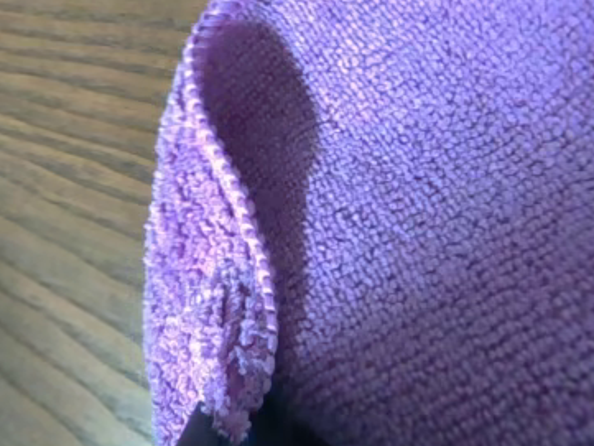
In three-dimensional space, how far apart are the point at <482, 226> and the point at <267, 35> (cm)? Roughly 5.1 cm.
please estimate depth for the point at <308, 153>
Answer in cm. Roughly 9.7 cm.
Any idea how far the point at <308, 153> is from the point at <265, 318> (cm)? Roughly 3.0 cm.
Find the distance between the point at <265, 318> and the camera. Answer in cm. Roughly 9.3 cm.
